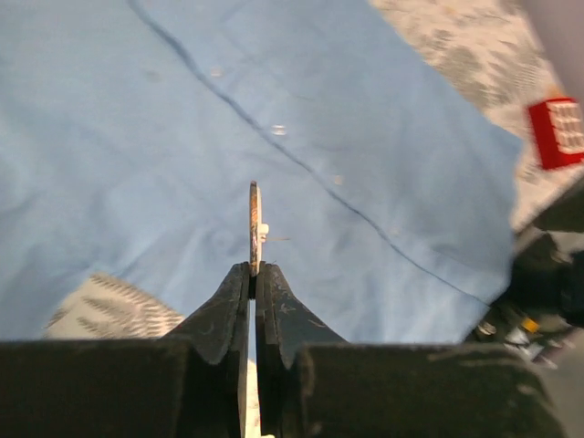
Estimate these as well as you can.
distant one of point <41, 39>, point <257, 235>: point <41, 39>
point <207, 99> range from camera (cm): 39
deeper object, point <474, 226> vs point <322, 214>: point <474, 226>
point <554, 313> distance to camera (cm): 48
point <411, 32> depth from viewpoint (cm): 53
